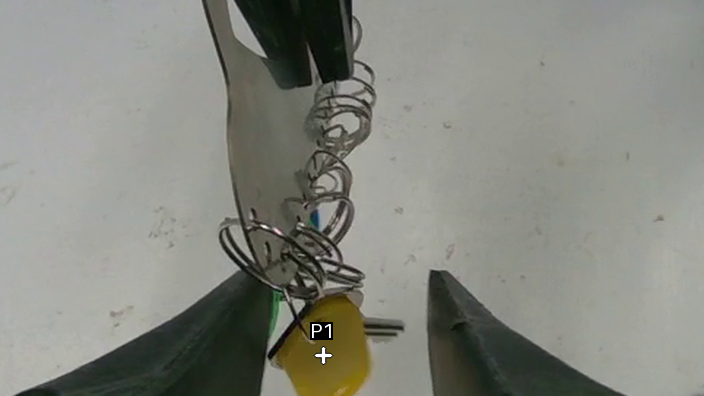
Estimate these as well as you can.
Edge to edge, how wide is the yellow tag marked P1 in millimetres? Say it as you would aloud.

twenty-one millimetres

